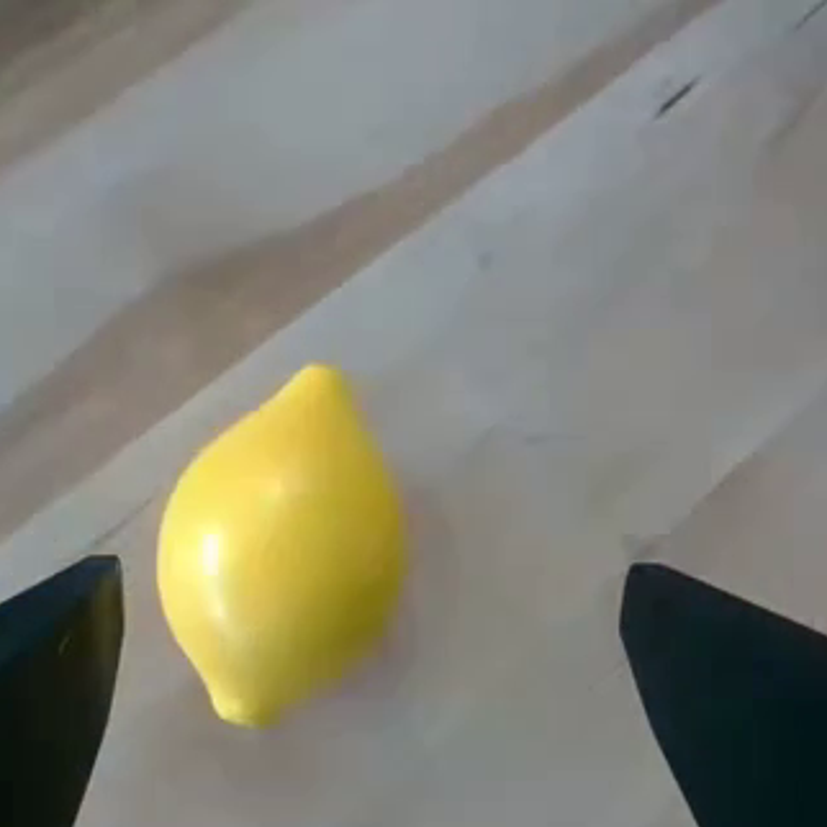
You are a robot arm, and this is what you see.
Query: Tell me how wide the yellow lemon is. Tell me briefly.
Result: Probably around 45 mm.
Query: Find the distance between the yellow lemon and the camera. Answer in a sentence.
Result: It's 136 mm away.
